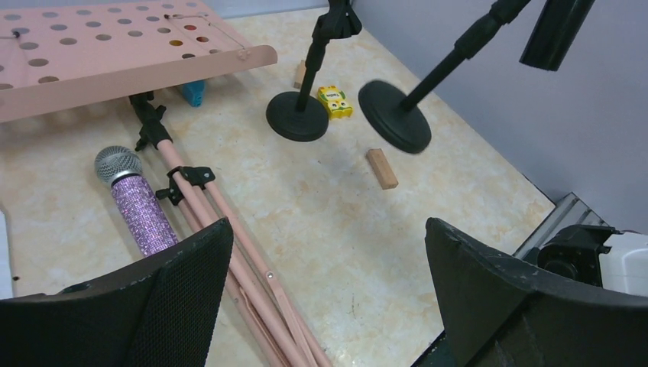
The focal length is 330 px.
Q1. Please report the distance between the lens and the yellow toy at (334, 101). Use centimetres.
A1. 61.1 centimetres.

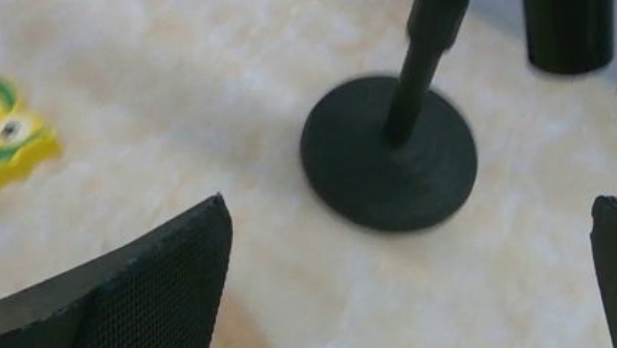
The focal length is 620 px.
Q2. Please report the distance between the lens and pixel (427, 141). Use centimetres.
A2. 36.8 centimetres.

